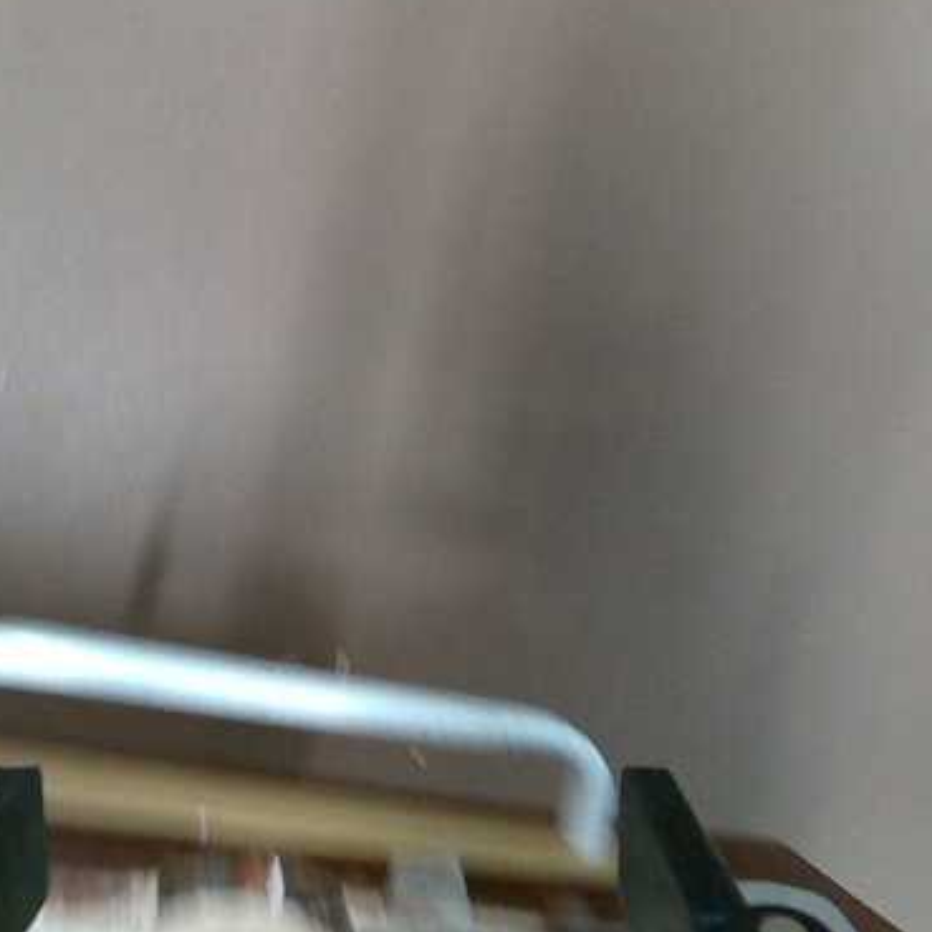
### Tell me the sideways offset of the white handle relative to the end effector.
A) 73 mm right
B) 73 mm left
B)

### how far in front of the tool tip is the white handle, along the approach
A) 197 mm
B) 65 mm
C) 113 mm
B)

